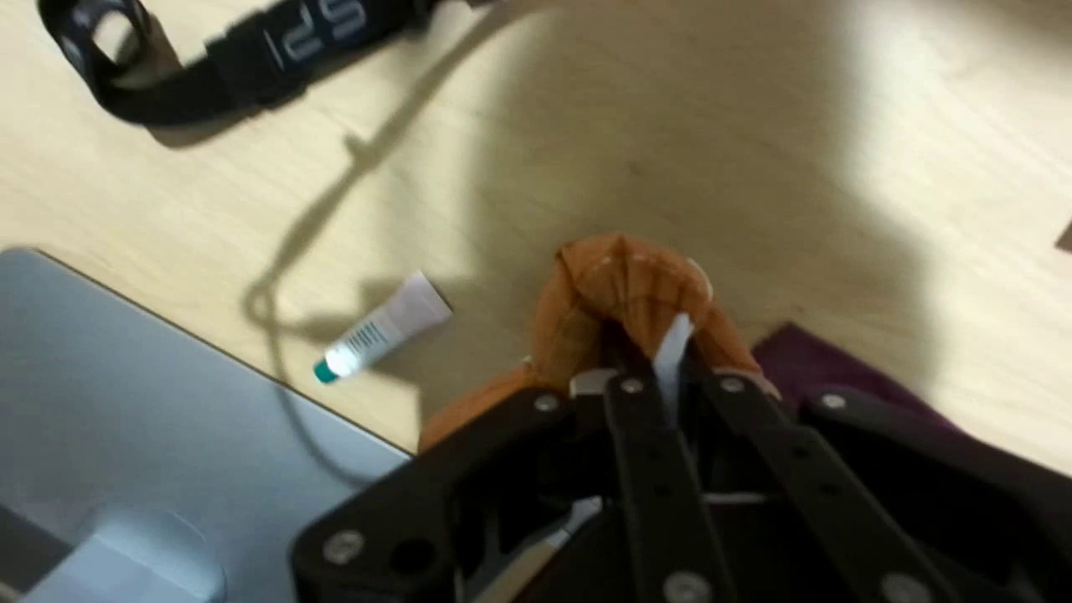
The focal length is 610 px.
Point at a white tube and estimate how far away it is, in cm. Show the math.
Location: (390, 325)
Endpoints: (322, 383), (437, 291)
Apparent size = √((437 − 322)² + (383 − 291)²) = 147 px
True size ≈ 6.9 cm
Distance = focal length × true size / apparent size = 610 × 6.9 / 147 = 28.6 cm
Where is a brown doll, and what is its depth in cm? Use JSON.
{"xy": [626, 281], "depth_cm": 15.8}
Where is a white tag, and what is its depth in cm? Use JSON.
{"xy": [671, 342], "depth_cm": 14.7}
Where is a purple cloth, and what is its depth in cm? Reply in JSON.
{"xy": [837, 368], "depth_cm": 26.0}
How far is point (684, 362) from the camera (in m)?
0.152
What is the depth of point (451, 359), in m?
0.286
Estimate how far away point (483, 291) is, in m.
0.273
